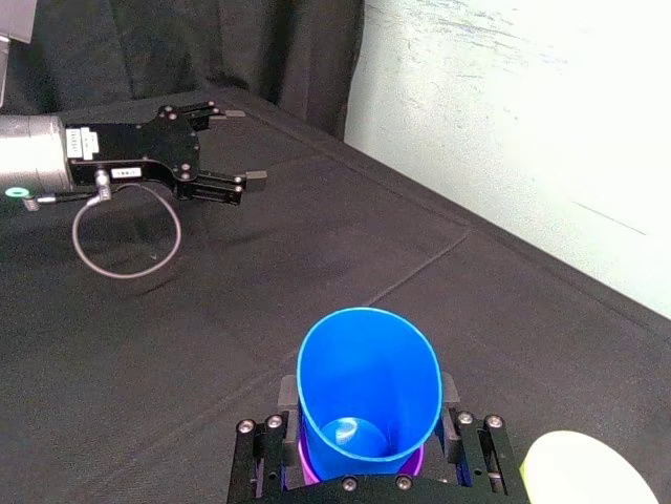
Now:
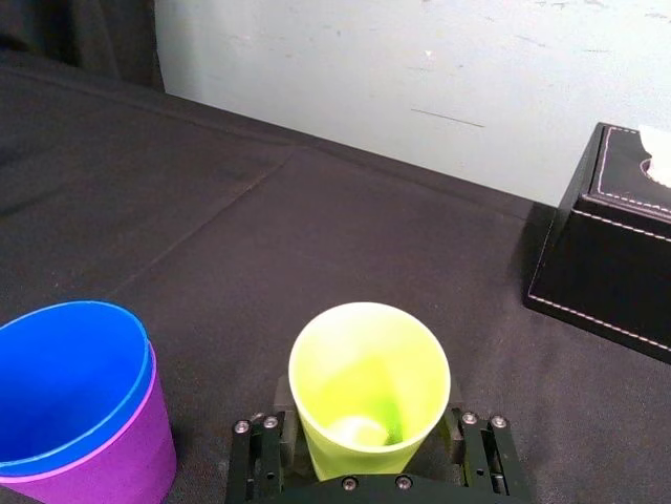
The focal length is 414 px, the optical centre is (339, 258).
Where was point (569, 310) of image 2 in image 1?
out of view
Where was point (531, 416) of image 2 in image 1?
out of view
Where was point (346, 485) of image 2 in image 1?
on the gripper
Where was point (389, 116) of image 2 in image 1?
[546, 201]
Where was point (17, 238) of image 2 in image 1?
[252, 265]
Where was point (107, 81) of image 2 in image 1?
[309, 128]
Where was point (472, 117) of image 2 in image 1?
[636, 223]
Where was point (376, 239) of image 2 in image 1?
[544, 341]
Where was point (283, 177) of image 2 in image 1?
[460, 258]
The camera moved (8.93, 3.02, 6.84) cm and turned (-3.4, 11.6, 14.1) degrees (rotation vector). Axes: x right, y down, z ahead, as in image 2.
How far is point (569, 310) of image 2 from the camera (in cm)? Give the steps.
In image 1: out of view, so can't triangulate
Depth by eye ≈ 28.0 cm
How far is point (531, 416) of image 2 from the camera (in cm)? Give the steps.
In image 1: out of view, so can't triangulate
Depth by eye ≈ 23.5 cm
